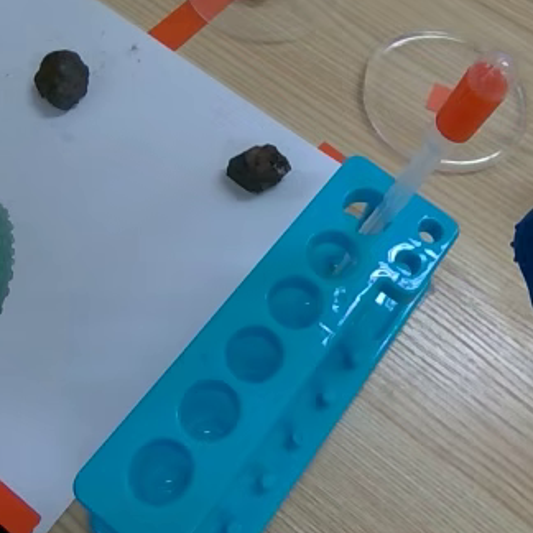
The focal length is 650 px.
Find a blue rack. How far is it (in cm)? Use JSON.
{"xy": [268, 440], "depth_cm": 20.8}
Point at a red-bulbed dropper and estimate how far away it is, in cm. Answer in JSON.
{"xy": [448, 135], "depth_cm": 18.1}
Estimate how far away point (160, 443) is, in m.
0.20
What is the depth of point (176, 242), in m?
0.30
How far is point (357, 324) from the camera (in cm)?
22.6
